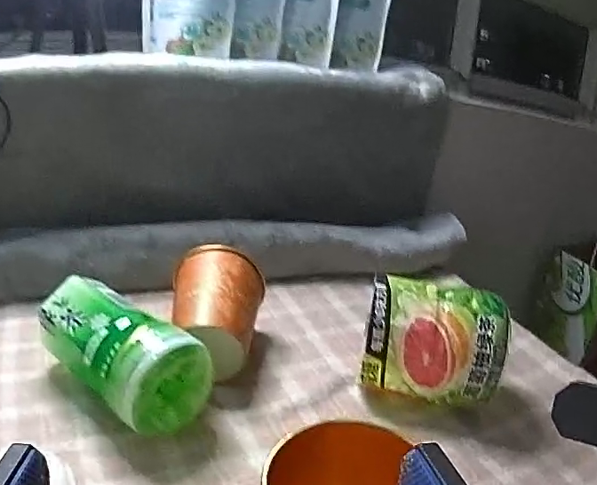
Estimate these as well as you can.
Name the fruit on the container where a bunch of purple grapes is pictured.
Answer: Not grapes; a cut red grapefruit.
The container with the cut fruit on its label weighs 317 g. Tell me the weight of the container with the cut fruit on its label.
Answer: It weighs 317 g.
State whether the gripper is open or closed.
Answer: The gripper is open.
How far is the point at (270, 382) from where the picture was taken (mm)? Roughly is fine.
Answer: About 372 mm.
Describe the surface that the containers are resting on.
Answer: A pale checked cloth.
Which has the larger depth value, the point at (383, 109) or the grey rolled cushion at (59, 257)?
Answer: The point at (383, 109).
Say which is more distant from the camera: the grapefruit-label bottle at (436, 350) or the green bottle at (130, 363).
Answer: The grapefruit-label bottle.
